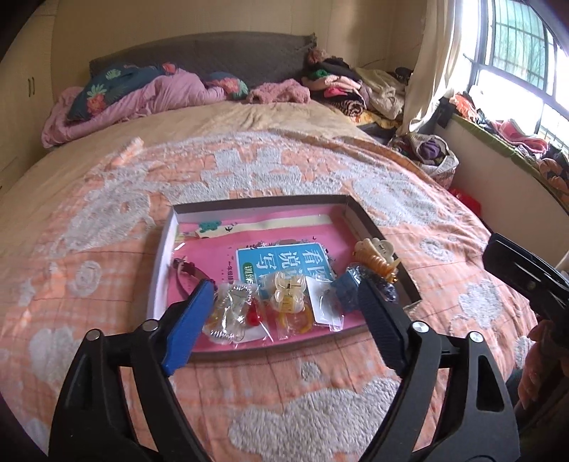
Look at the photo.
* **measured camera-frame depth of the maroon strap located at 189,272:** 25.4 cm
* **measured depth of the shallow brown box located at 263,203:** 34.8 cm
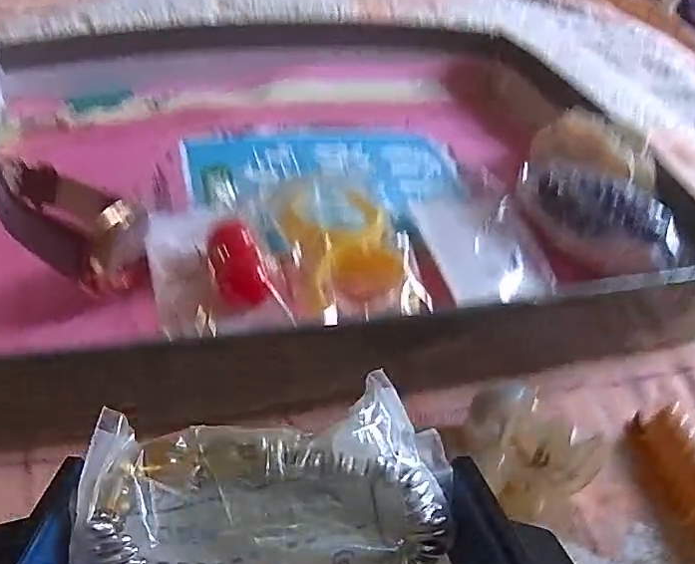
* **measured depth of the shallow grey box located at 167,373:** 14.5 cm
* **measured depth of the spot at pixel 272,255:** 20.1 cm
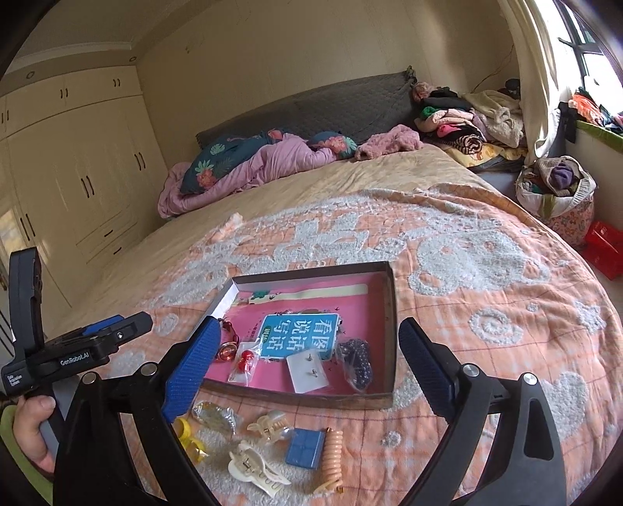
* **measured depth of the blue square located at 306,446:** 17.6 cm
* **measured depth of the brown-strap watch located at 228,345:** 31.4 cm
